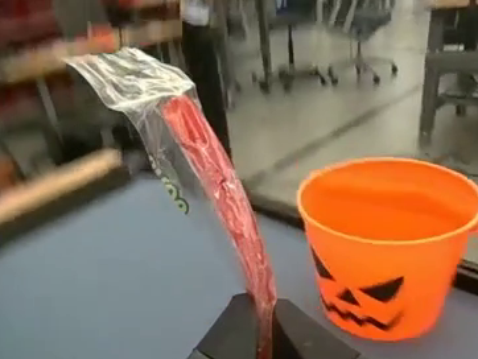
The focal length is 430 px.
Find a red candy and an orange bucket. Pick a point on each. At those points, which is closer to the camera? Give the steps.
Red candy: at (197, 145), depth: about 11.1 cm
Orange bucket: at (391, 244), depth: about 30.5 cm
Depths: 11.1 < 30.5
Answer: red candy
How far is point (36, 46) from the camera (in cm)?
354.2
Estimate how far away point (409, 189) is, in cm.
41.0
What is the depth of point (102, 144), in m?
2.290
